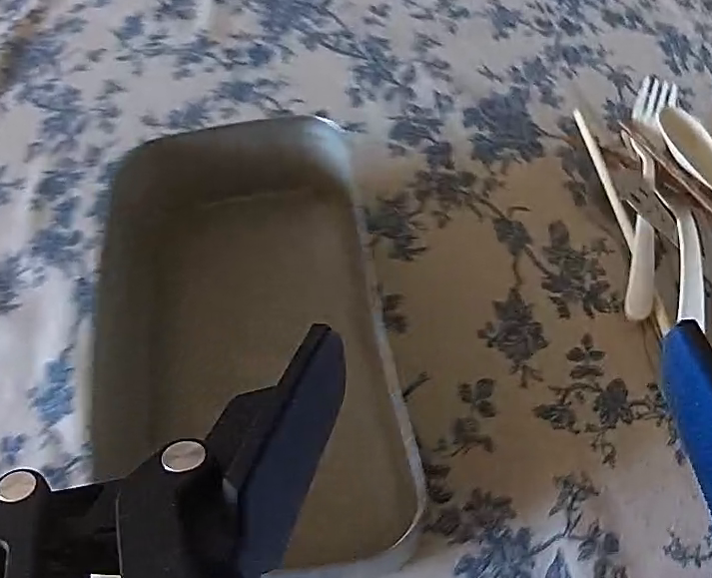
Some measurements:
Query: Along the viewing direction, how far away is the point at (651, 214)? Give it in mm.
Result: 313 millimetres
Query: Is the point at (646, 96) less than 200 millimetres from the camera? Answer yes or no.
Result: No
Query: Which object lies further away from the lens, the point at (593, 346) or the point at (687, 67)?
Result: The point at (687, 67)
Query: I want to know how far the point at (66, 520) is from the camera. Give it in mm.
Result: 84 millimetres
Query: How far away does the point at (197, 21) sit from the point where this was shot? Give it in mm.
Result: 449 millimetres
